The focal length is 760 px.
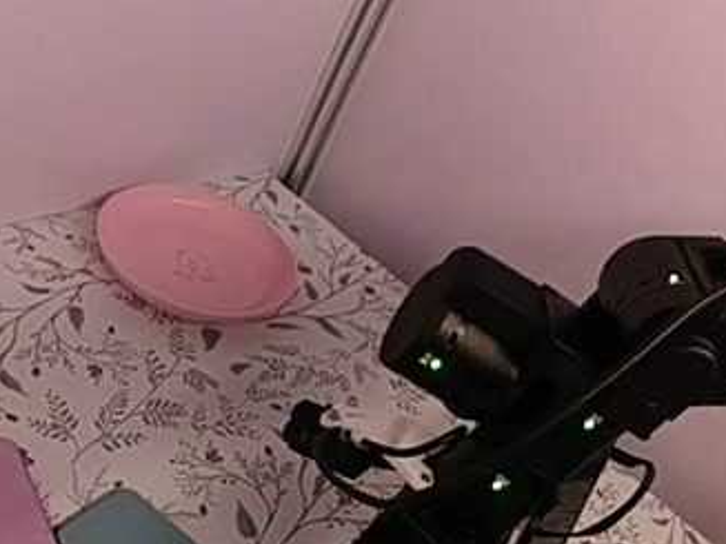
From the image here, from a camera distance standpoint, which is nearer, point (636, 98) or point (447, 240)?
point (636, 98)

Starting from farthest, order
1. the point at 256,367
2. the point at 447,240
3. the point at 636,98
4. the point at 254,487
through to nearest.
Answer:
the point at 447,240 > the point at 636,98 > the point at 256,367 > the point at 254,487

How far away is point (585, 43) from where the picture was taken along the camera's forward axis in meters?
0.722

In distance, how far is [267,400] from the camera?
2.003ft

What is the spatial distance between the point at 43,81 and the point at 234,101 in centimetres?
25.1

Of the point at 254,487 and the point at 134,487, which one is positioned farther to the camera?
the point at 254,487

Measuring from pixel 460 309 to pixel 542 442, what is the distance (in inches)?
3.20

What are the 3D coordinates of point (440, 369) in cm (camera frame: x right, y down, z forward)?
(3.5, 4.4, 34.1)

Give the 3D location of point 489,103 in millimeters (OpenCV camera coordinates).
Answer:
(136, -182, 797)

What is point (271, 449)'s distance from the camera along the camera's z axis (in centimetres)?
57.2

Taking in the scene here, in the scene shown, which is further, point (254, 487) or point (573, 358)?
point (254, 487)

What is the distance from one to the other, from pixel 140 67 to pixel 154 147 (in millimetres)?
108

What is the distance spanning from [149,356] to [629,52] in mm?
531

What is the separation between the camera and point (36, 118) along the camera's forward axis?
23.43 inches

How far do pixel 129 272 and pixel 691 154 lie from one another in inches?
21.21

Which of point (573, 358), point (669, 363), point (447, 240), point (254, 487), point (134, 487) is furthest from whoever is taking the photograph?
point (447, 240)

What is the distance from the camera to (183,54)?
2.247 feet

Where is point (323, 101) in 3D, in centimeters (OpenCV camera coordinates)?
(-4.8, -20.6, 89.7)

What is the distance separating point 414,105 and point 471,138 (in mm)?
81

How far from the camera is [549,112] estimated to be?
2.501 ft

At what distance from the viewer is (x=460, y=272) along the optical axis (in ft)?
1.108

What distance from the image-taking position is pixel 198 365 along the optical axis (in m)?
0.609

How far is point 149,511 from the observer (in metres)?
0.465
